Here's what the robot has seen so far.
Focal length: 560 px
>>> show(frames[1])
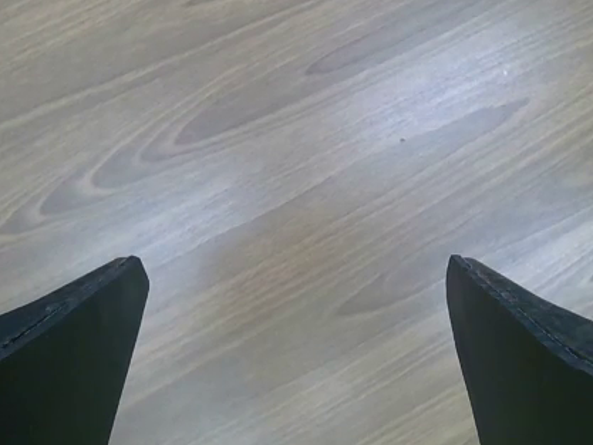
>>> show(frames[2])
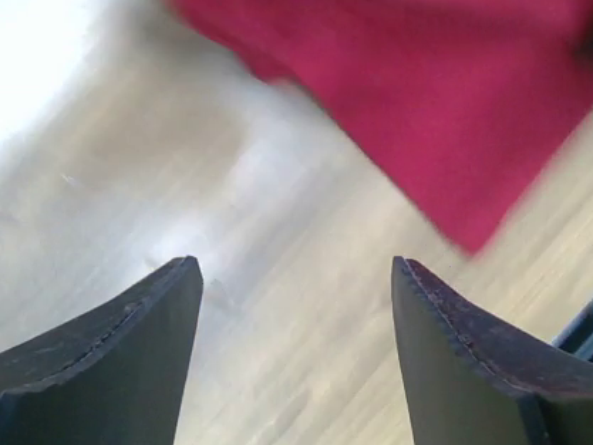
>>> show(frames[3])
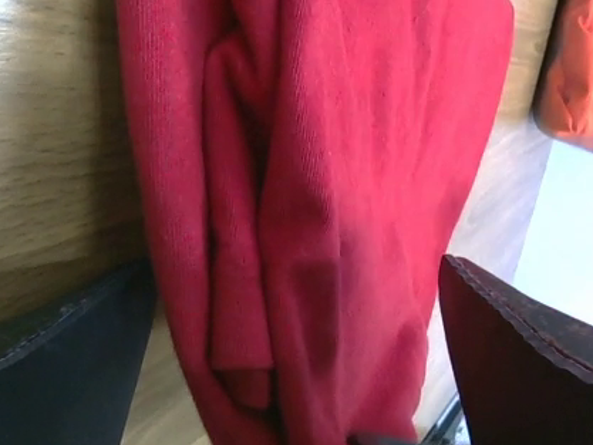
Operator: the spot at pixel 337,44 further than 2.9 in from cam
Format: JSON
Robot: {"answer": true}
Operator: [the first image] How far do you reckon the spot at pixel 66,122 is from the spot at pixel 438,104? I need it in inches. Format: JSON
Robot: {"answer_in": 9.4}
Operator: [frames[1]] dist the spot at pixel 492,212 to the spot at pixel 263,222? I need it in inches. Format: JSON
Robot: {"answer_in": 6.0}
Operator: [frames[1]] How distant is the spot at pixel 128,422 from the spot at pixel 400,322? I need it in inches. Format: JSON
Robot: {"answer_in": 7.1}
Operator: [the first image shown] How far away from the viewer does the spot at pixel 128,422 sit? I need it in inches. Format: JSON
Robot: {"answer_in": 13.7}
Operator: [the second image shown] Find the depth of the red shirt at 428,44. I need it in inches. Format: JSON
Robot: {"answer_in": 9.3}
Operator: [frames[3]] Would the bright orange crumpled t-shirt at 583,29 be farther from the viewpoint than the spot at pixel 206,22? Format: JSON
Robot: {"answer": true}
